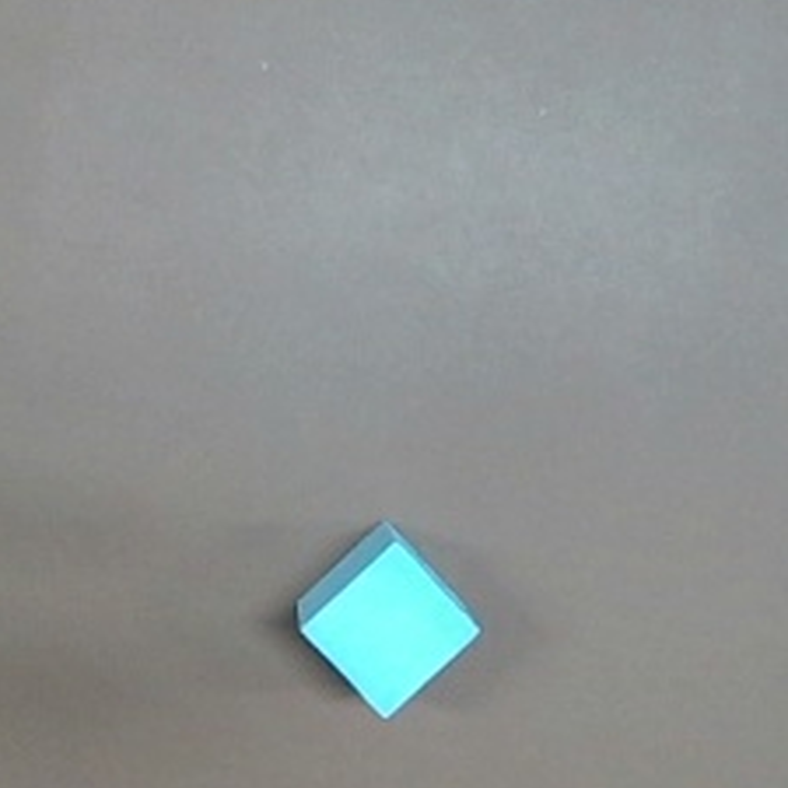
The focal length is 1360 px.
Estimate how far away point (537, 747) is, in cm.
68.7
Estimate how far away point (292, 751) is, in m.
0.684
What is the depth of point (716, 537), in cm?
68.1
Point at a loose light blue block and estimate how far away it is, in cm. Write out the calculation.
Position in the image: (386, 621)
Opposite edges: (335, 569), (439, 673)
Span in pixels = sqrt((439 - 335)^2 + (673 - 569)^2) = 147 px
Real span: about 6.7 cm
Depth = focal length * real span / span in pixels = 1360 * 6.7 / 147 = 62.0 cm
